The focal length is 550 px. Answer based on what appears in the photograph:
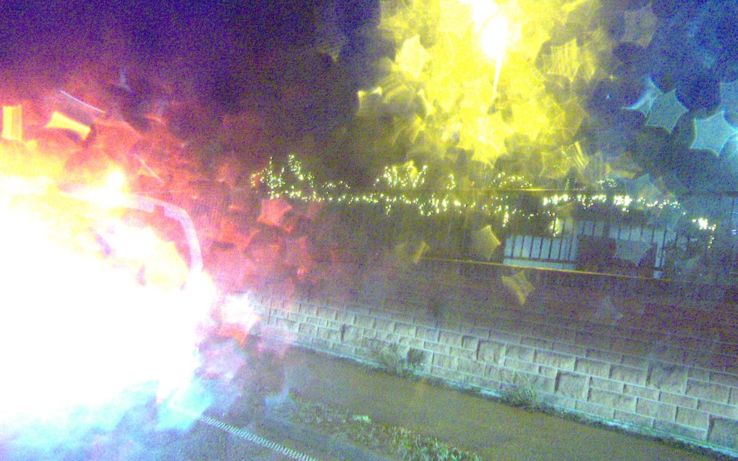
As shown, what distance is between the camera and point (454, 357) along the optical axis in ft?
24.3

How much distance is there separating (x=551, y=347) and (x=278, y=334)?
4858 millimetres

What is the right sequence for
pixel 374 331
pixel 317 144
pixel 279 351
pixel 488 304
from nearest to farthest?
pixel 488 304, pixel 374 331, pixel 279 351, pixel 317 144

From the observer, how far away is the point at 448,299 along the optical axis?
24.8 feet

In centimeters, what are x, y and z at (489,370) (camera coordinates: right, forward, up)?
(158, 702, -176)

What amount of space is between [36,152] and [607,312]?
5592mm

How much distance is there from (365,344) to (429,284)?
1400mm

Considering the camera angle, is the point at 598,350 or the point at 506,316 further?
the point at 506,316

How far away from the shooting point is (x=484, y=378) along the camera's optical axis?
7028 millimetres

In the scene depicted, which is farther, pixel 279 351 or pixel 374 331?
pixel 279 351

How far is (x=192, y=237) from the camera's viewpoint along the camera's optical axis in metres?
4.68

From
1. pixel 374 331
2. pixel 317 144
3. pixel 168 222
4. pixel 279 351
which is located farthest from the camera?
pixel 317 144

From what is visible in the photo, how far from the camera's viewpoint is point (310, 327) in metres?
9.11

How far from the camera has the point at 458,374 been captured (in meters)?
7.29

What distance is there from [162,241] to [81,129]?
977mm

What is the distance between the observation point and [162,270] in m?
4.40

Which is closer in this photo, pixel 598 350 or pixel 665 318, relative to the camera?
pixel 665 318

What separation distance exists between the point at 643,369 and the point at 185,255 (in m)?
4.87

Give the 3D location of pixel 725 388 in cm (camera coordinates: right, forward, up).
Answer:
(373, 530, -158)

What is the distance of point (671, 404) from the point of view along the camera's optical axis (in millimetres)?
5596

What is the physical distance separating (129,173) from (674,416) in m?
5.67

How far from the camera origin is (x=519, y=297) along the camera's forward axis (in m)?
6.97

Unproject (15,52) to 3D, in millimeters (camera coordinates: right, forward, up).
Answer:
(-2102, 3735, 1012)
